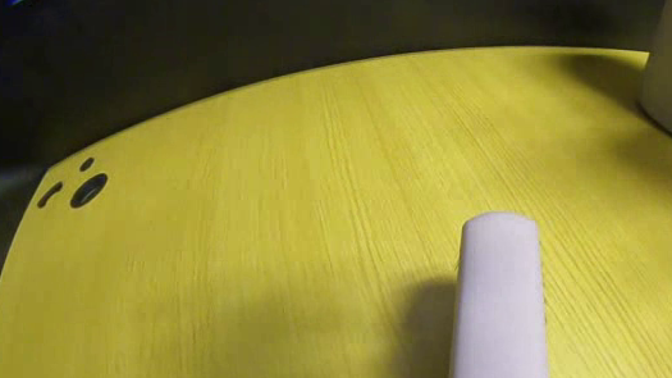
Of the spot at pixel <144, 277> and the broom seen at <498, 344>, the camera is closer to the broom seen at <498, 344>.
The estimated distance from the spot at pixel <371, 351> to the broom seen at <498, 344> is 10.3 cm.
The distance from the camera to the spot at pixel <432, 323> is 20.1 cm.
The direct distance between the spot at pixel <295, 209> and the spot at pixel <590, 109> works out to 28.3 cm.
